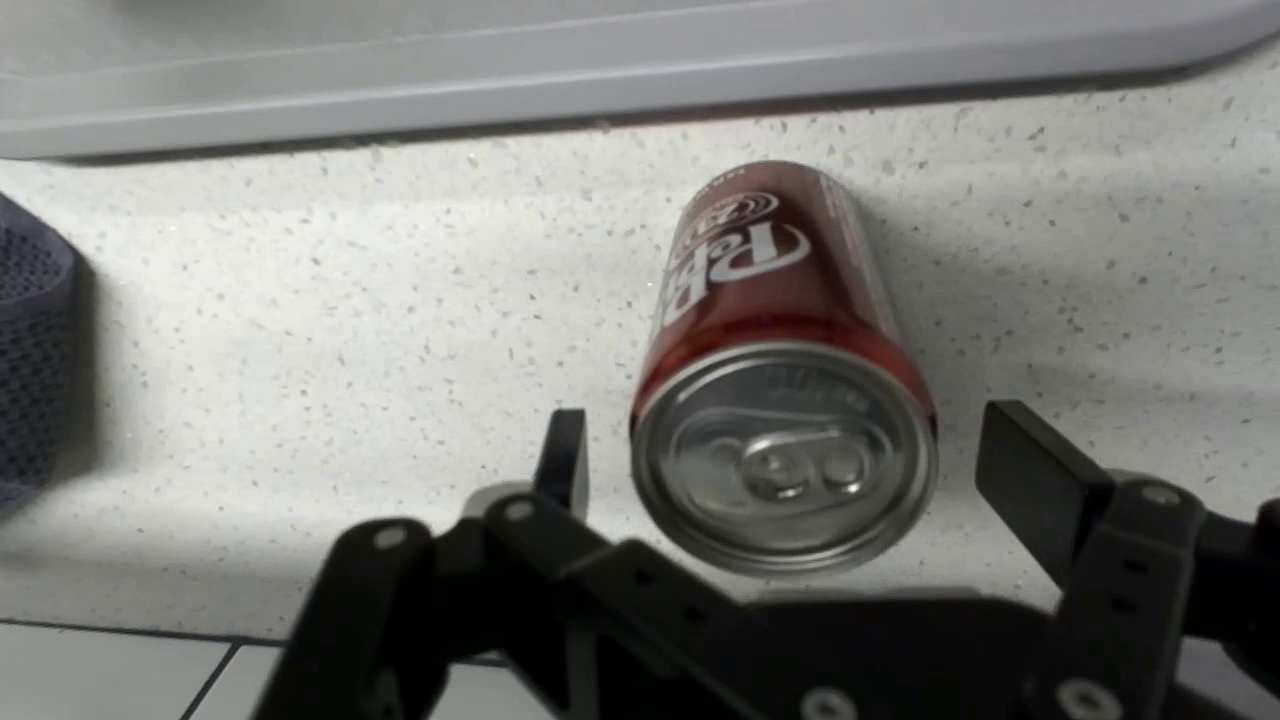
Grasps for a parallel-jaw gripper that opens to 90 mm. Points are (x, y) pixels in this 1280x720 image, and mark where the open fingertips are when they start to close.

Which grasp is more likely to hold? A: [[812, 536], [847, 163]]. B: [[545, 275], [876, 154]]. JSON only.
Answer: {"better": "A", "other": "slips"}

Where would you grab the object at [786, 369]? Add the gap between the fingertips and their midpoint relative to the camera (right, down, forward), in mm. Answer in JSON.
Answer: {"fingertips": [[595, 382], [971, 368]], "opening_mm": 77, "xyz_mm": [27, 5, 152]}

